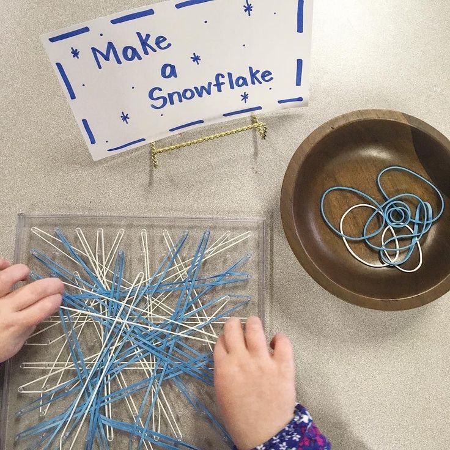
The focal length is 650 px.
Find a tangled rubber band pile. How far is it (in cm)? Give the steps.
Position in the image: (391, 223)
Endpoints: (326, 223), (441, 214)
Size in the image = sqrt((441 - 326)^2 + (223 - 214)^2) = 115 px
Actual size ≈ 10.0 cm
Distance = focal length * actual size / size in the image = 650 * 10.0 / 115 = 56.5 cm
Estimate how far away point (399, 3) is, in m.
0.609
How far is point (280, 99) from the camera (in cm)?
54.2
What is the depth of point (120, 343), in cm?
55.4
